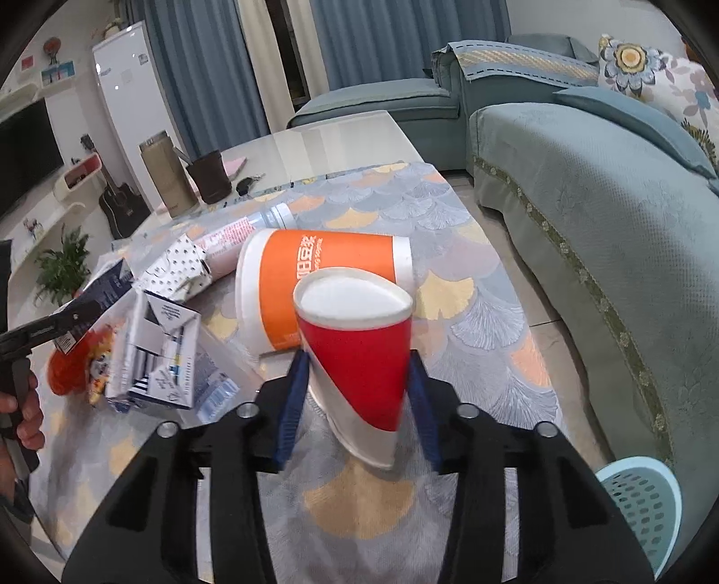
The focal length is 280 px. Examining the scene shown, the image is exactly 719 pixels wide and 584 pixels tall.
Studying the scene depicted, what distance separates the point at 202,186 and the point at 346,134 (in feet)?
1.252

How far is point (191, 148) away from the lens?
180.5cm

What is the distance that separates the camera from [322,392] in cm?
11.9

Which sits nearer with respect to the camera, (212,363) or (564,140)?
(212,363)

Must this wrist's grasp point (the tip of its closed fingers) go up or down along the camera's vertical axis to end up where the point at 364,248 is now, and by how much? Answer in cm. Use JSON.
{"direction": "up", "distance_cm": 6.3}

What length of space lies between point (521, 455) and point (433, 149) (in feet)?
4.022

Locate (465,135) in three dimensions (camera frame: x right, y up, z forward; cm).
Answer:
(45.5, 66.6, 98.1)

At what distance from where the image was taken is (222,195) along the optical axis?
0.469 m

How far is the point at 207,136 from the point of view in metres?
1.803

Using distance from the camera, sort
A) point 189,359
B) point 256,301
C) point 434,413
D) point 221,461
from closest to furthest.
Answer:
1. point 221,461
2. point 434,413
3. point 189,359
4. point 256,301

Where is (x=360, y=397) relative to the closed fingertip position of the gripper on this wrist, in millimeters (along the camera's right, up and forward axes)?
(0, -7, -20)

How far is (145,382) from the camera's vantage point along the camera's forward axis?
9.4 cm

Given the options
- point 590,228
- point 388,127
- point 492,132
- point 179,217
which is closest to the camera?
point 590,228

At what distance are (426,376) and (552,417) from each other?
9.5 centimetres

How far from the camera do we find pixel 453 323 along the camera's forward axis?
0.179 meters

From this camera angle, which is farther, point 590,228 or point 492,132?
point 492,132

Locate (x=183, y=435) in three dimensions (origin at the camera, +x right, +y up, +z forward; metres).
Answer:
(-0.052, -0.043, 0.062)

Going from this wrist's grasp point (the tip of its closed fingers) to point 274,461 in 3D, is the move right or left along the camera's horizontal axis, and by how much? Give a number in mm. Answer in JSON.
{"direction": "left", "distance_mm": 24}

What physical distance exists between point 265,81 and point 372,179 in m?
2.001

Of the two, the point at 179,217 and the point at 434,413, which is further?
the point at 179,217

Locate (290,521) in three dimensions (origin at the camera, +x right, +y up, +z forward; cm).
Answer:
(-3.7, -12.2, 10.6)

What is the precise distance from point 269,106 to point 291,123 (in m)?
1.117

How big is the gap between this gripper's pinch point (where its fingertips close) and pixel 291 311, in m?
0.064

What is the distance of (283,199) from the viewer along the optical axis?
379 millimetres

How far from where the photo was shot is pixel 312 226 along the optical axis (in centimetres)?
30.5

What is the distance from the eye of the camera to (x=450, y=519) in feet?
0.313

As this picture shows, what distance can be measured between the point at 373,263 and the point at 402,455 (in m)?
0.110
